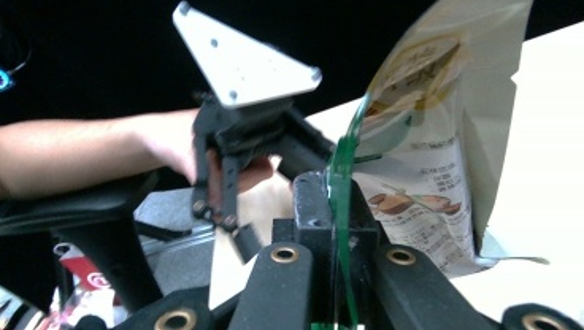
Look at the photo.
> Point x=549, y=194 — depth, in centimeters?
28.3cm
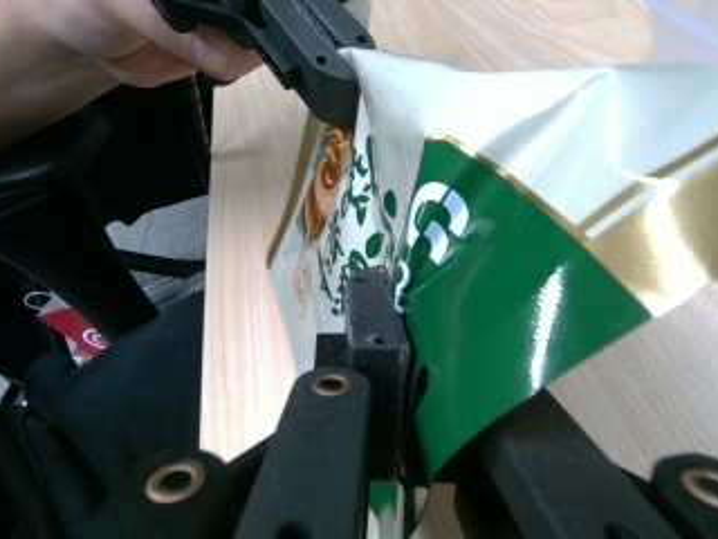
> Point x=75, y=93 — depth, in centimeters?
28.1cm
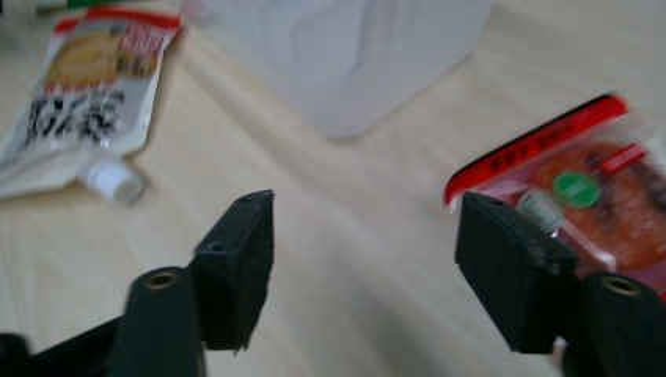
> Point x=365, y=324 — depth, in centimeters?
14.6cm
